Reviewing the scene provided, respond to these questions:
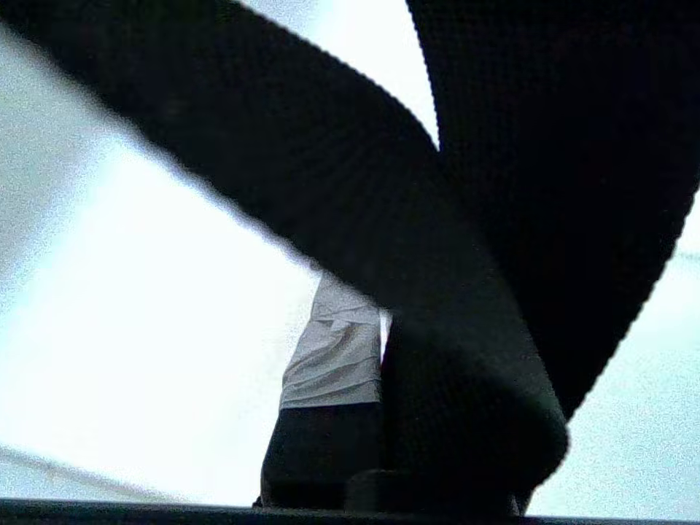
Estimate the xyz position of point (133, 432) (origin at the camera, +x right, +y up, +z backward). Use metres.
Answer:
(-0.120, -0.094, -0.255)

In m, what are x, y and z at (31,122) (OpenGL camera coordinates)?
(-0.132, 0.058, -0.190)

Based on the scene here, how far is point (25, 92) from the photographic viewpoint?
0.186m

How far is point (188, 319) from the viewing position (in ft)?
0.872

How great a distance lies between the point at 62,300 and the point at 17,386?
4.3 centimetres

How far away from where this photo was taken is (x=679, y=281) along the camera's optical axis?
22.70 inches

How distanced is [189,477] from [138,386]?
0.080 m

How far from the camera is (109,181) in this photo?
218 mm

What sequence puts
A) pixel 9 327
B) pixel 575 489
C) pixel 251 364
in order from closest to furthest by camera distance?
pixel 9 327
pixel 251 364
pixel 575 489

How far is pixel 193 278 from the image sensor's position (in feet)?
0.862

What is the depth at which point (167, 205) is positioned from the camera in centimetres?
24.2

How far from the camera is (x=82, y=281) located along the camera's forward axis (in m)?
0.218

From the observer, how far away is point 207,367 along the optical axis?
0.283 meters

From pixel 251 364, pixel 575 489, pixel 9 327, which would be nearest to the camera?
pixel 9 327

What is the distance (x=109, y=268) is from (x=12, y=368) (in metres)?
0.060

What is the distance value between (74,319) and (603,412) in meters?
0.555

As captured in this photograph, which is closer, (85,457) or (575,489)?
(85,457)

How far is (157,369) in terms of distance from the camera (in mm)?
258

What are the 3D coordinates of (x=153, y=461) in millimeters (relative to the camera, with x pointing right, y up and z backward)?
(-115, -116, -269)

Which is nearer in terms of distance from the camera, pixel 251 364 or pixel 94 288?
pixel 94 288

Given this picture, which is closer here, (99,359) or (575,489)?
(99,359)

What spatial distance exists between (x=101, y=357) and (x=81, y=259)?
52 mm

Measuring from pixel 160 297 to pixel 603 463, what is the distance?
1.660ft
